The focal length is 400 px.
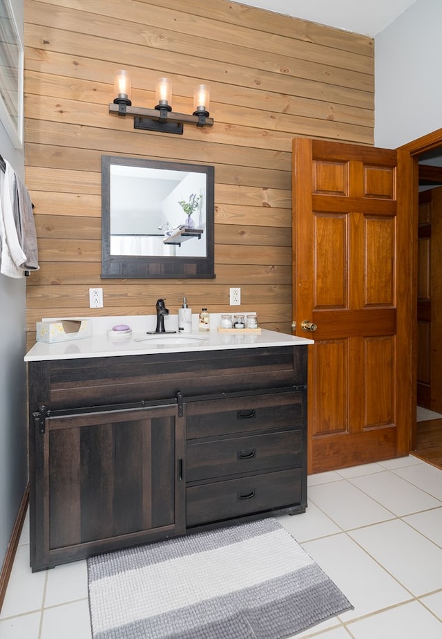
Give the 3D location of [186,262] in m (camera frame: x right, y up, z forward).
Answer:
(-0.21, 0.35, 2.46)

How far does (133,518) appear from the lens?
1760 millimetres

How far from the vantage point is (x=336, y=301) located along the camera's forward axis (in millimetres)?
2594

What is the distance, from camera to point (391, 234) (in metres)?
2.72

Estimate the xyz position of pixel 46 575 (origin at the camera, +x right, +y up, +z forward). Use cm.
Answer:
(-71, -104, 164)

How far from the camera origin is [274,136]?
2.68m

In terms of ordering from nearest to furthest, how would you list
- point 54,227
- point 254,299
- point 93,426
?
point 93,426 → point 54,227 → point 254,299

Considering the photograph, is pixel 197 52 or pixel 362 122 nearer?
pixel 197 52

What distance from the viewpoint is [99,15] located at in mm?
2268

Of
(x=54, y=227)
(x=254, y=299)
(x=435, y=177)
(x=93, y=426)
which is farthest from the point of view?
(x=435, y=177)

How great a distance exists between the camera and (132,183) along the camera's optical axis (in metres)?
2.32

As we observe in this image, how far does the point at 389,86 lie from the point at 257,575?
3105 millimetres

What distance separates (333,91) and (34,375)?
2683mm

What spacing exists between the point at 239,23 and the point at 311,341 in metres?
2.09

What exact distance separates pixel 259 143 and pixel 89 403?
194 cm

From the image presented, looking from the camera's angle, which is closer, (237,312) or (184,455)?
(184,455)

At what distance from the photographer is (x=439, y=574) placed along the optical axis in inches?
64.6

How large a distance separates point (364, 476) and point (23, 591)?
1.91 meters

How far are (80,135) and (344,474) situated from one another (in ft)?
8.37

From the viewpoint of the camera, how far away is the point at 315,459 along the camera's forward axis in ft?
8.38

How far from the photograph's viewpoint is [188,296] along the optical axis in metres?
2.50

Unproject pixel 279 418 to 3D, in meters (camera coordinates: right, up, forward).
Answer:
(0.29, -0.49, 2.01)
